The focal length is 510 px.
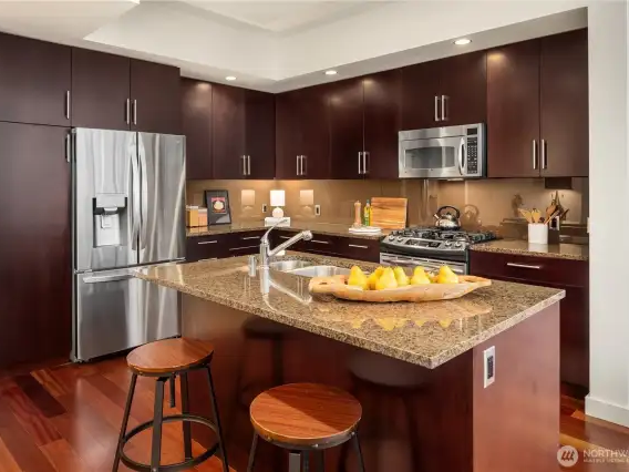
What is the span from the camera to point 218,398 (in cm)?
250

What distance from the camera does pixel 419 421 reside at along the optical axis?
168cm

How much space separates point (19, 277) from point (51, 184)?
0.68 meters

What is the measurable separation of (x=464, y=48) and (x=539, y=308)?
8.41 feet

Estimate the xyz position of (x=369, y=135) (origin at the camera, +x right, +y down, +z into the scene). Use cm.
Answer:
(49, -89, 457)

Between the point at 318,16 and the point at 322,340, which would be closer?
the point at 322,340

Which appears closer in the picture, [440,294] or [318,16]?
[440,294]

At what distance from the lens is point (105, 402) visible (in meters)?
3.09

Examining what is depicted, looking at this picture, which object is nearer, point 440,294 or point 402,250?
point 440,294

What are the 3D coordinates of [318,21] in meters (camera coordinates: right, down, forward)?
(0.03, -1.80, 4.31)

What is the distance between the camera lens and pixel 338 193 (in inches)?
210

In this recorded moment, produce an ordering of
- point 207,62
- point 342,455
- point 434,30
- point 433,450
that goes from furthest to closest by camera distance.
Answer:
1. point 207,62
2. point 434,30
3. point 342,455
4. point 433,450

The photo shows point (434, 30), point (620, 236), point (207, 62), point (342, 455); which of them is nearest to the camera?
point (342, 455)

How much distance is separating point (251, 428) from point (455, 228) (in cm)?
260

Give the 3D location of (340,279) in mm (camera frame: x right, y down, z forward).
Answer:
(103, 174, 2040)

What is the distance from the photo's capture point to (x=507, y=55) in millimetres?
3625

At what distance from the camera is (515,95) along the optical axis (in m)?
3.60

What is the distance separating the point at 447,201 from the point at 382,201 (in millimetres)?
661

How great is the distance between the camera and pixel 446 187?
446 centimetres

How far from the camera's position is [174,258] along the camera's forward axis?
167 inches

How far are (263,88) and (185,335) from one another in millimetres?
3239

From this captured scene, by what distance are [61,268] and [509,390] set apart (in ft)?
10.4

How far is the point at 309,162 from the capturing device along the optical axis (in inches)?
200
